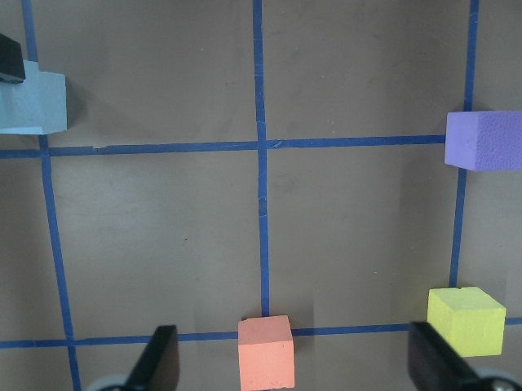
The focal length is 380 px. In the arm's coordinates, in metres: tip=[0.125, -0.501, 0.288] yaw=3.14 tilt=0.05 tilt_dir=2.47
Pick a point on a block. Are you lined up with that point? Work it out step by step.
Block: pixel (265, 342)
Where the gripper would land: (264, 212)
Gap right in the picture ~ -0.005 m
Gap up in the picture ~ -0.136 m
Picture right, in the arm's axes = (cos(yaw), sin(yaw)) = (cos(3.14), sin(3.14)) = (-1.000, 0.002)
Picture up, in the arm's axes = (-sin(yaw), cos(yaw)) = (-0.002, -1.000)
Move = gap right * picture right + gap up * picture up = -0.005 * (-1.000, 0.002) + (-0.136) * (-0.002, -1.000) = (0.005, 0.136) m
New position = tip + move = (0.125, -0.501) + (0.005, 0.136) = (0.130, -0.365) m
Distance to move = sqrt(0.005**2 + 0.136**2) = 0.136 m
Lined up (within 0.02 m)? 0.136 >= 0.02, so no
